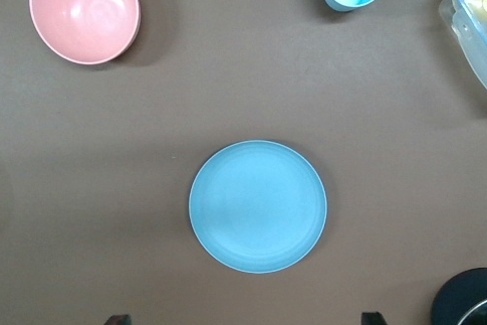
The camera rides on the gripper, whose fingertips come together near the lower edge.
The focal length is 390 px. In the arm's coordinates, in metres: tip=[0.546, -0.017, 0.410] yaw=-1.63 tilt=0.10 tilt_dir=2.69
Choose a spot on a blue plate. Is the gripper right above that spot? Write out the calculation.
Blue plate: at (257, 195)
Going straight down, the gripper lands at: (274, 159)
Error right in the picture ≈ -0.026 m
Error up in the picture ≈ -0.054 m
Picture right, in the arm's axes = (cos(yaw), sin(yaw)) = (cos(-1.63), sin(-1.63)) = (-0.059, -0.998)
Picture up, in the arm's axes = (-sin(yaw), cos(yaw)) = (0.998, -0.059)
Move = error right · picture right + error up · picture up = -0.026 · (-0.059, -0.998) + (-0.054) · (0.998, -0.059) = (-0.052, 0.029) m
Target = tip + move = (0.546, -0.017) + (-0.052, 0.029) = (0.494, 0.012) m
Distance to move = √((-0.052)² + 0.029²) = 0.060 m
Lined up (within 0.02 m)? 0.060 ≥ 0.02, so no
